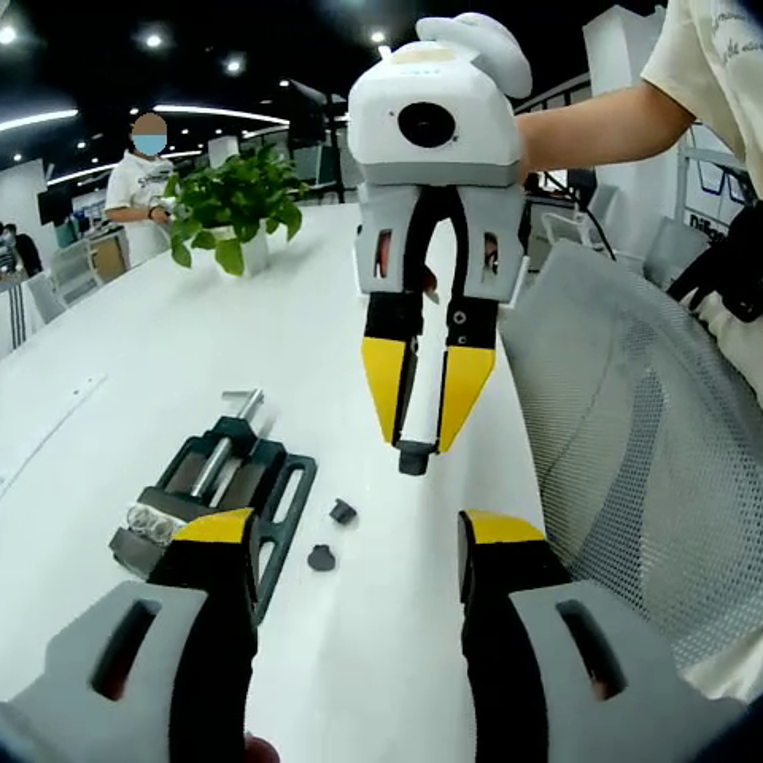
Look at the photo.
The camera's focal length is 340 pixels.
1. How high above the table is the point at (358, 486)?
0.0 cm.
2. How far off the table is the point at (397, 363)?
13.8 cm.
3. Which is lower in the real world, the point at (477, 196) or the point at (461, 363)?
The point at (461, 363).
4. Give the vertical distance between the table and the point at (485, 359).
14.4 cm.
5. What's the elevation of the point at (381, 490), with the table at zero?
0.0 cm.
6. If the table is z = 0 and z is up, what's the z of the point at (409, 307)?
15.6 cm.
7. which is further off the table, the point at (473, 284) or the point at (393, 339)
The point at (473, 284).
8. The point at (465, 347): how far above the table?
14.7 cm.
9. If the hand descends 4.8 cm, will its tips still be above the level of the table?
Yes.
